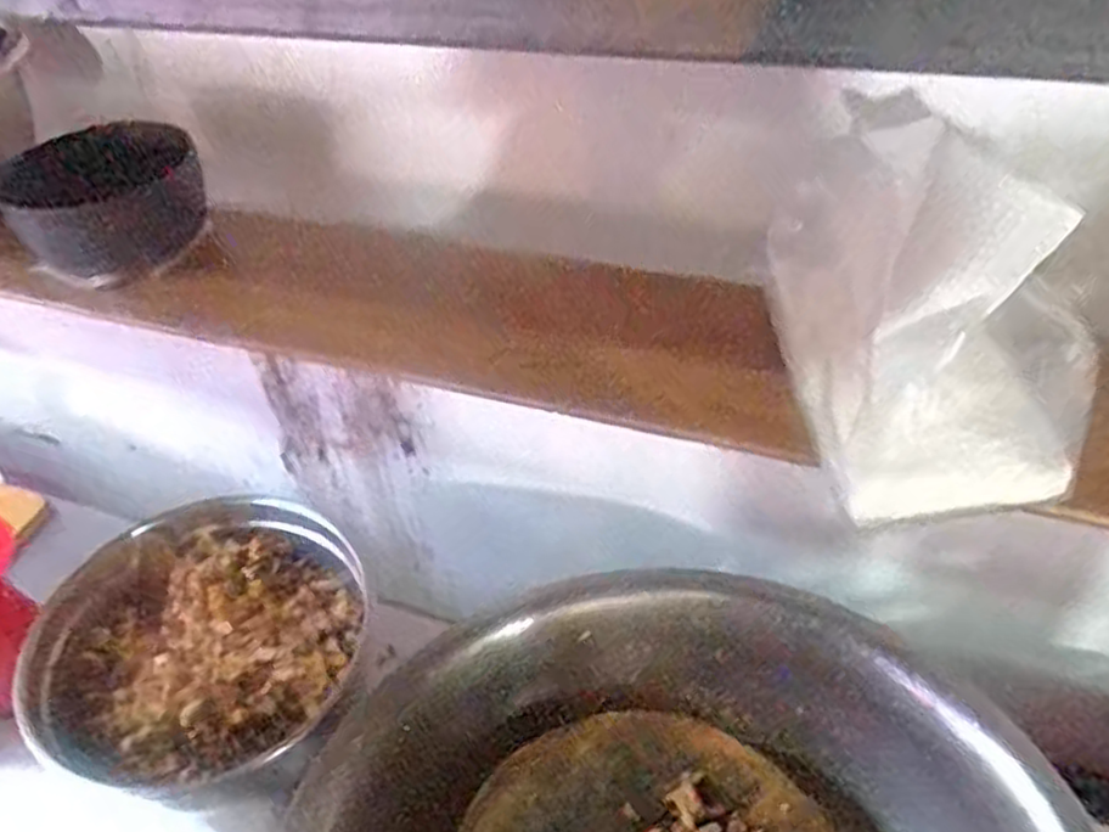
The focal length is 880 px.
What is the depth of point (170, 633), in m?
0.78
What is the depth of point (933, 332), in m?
0.39
